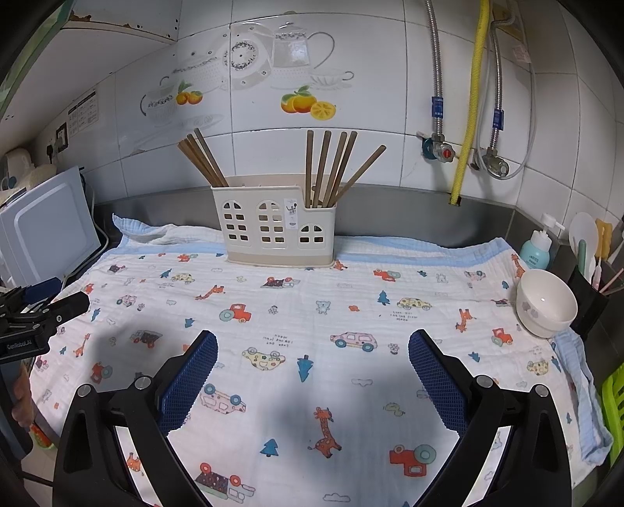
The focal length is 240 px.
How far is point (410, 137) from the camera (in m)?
0.38
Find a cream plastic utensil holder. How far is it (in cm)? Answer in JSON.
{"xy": [267, 226], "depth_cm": 36.4}
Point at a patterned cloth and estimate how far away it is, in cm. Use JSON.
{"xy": [312, 403], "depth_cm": 20.9}
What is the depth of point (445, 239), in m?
0.47
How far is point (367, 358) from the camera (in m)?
0.25
